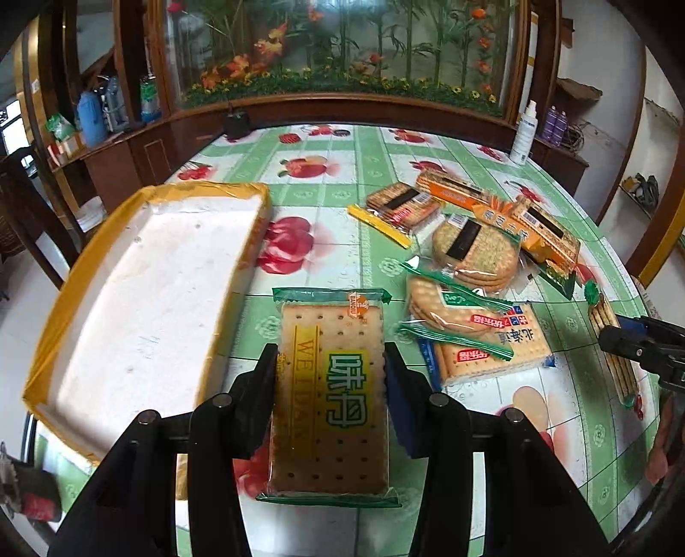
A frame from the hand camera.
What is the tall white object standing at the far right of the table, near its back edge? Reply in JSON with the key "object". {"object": "bottle"}
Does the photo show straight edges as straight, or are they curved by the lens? Curved by a wide-angle lens
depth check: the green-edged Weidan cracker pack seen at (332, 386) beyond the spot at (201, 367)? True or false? False
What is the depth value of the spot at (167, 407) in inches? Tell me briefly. Looks like 5.7 in.
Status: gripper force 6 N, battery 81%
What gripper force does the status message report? The reported gripper force is 6 N.
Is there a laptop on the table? No, there isn't.
